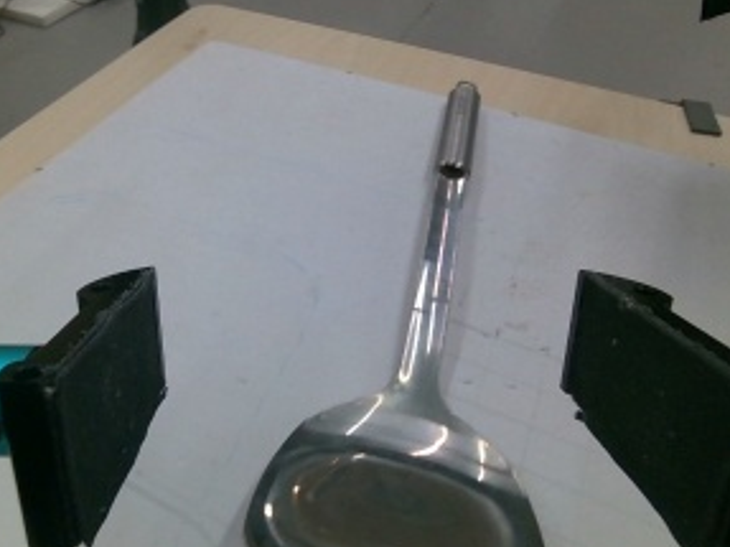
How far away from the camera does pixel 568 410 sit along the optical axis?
0.812 feet

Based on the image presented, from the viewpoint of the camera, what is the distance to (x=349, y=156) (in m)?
0.356

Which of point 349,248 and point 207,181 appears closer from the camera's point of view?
point 349,248

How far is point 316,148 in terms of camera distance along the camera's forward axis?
1.178 feet

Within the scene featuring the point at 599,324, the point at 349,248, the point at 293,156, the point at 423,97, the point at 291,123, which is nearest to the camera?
the point at 599,324

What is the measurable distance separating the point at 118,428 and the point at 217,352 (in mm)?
177

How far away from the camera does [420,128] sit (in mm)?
382

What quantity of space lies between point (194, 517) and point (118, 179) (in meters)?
0.212

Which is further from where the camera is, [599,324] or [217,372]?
[217,372]

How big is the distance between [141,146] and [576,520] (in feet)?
1.032

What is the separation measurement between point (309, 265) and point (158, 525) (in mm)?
142

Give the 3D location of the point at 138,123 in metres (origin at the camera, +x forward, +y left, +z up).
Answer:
(0.364, 0.155, 0.103)

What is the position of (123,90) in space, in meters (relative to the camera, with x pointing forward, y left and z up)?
(0.411, 0.188, 0.142)

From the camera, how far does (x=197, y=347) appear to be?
0.251 meters

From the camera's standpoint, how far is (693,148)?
41.8cm

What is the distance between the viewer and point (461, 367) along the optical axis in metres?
0.257

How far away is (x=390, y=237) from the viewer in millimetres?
310

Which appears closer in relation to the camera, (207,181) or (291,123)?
(207,181)

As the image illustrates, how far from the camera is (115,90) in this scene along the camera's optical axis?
412 mm

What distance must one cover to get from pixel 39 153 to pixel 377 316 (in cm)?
25.8

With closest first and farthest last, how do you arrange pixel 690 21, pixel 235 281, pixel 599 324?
pixel 599 324 < pixel 235 281 < pixel 690 21

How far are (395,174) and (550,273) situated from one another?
110 mm

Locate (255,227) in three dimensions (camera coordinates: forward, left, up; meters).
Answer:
(0.306, 0.062, 0.026)
